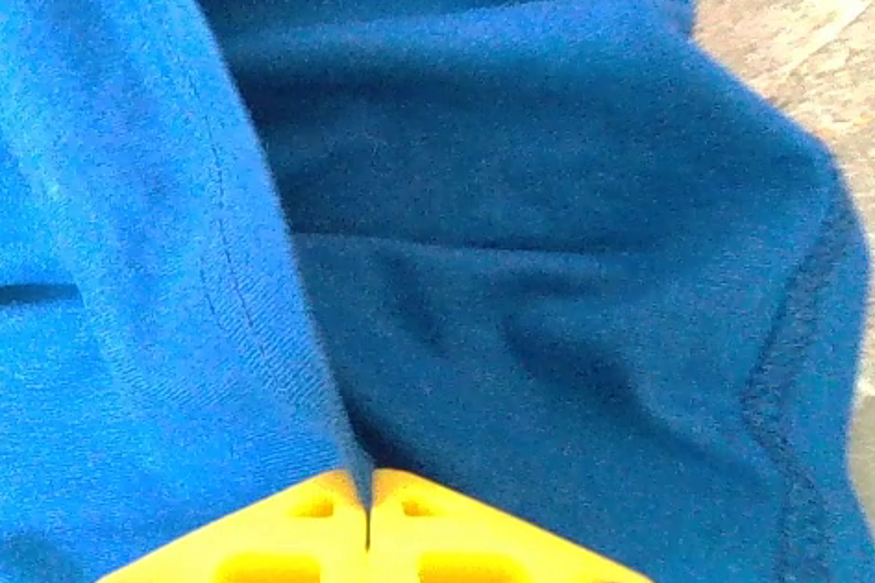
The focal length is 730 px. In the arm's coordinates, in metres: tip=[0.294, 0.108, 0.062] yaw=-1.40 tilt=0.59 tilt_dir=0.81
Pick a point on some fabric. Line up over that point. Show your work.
Fabric: pixel (239, 147)
Going straight down, the gripper lands at: (441, 444)
Error right in the image ≈ -0.023 m
Error up in the image ≈ 0.048 m
Image right, in the arm's axes = (cos(yaw), sin(yaw)) = (cos(-1.40), sin(-1.40)) = (0.170, -0.985)
Image up, in the arm's axes = (-sin(yaw), cos(yaw)) = (0.985, 0.170)
Move = error right × image right + error up × image up = -0.023 × (0.170, -0.985) + 0.048 × (0.985, 0.170) = (0.043, 0.031) m
Goal = tip + move = (0.294, 0.108) + (0.043, 0.031) = (0.337, 0.139) m
Length of the move = √(0.043² + 0.031²) = 0.053 m
Lined up already (within 0.02 m)? 0.053 ≥ 0.02, so no
